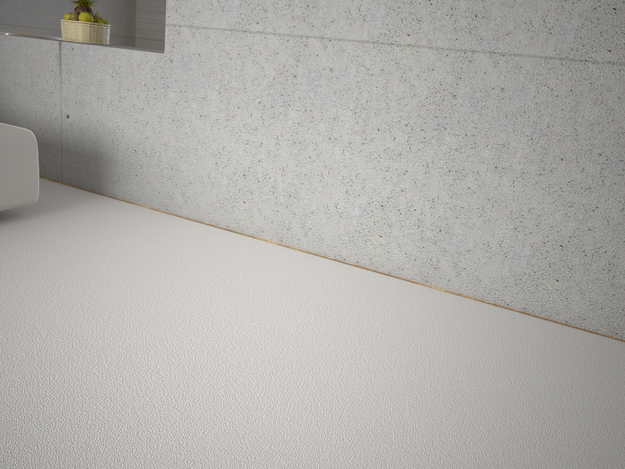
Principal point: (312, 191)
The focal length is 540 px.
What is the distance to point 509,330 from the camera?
7.86 feet

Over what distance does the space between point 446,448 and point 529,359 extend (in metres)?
0.74

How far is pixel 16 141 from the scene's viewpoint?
2.97 metres

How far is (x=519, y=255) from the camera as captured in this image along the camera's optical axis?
2564 mm

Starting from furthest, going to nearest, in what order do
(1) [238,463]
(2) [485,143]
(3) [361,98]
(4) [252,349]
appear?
(3) [361,98] > (2) [485,143] > (4) [252,349] > (1) [238,463]

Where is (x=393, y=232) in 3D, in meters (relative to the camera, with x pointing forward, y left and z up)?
(2.84, -0.43, -0.22)

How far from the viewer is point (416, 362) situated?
6.75ft

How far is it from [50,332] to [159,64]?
6.23 ft

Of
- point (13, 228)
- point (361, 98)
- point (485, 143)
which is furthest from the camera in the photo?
point (13, 228)

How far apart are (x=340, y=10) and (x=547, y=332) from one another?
1.84 metres

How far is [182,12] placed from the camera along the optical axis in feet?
10.6

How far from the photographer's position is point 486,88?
251 centimetres

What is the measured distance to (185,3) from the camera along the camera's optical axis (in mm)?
3203

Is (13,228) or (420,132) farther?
(13,228)

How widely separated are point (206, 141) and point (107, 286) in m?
1.18

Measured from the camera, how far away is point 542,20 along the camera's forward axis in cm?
235

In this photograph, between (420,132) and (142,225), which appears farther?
(142,225)

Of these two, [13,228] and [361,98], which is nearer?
[361,98]

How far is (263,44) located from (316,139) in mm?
612

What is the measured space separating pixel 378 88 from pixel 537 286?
1.23m

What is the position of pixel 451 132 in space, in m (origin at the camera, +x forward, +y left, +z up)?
(2.61, -0.67, 0.28)

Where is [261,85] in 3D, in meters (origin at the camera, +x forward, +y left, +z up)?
(3.06, 0.29, 0.60)

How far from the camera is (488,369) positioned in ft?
6.76
